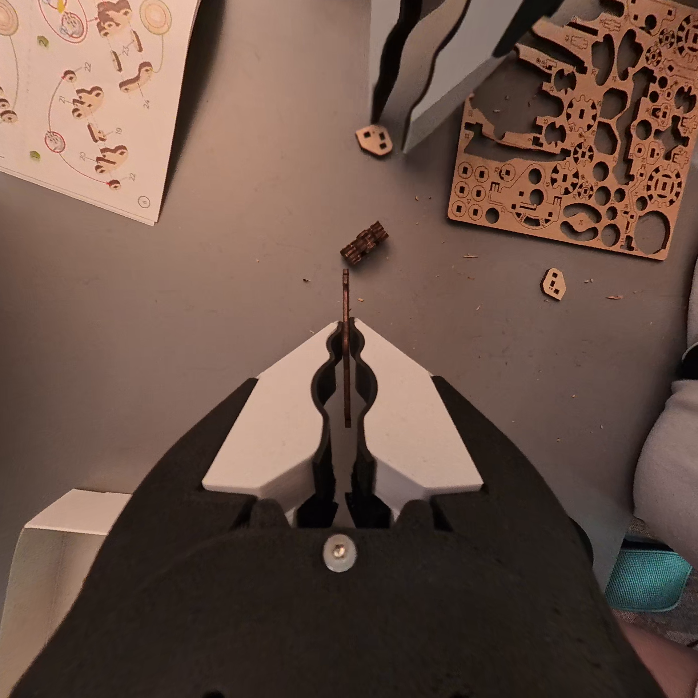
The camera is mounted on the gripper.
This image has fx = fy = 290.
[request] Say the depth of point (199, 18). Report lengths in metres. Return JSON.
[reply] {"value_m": 0.166}
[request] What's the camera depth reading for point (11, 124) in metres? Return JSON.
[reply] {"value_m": 0.155}
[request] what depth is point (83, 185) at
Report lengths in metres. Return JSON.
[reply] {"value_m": 0.166}
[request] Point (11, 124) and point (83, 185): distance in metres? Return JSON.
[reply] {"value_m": 0.041}
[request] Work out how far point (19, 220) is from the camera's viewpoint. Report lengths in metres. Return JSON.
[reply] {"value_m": 0.164}
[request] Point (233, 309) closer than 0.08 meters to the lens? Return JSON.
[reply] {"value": false}
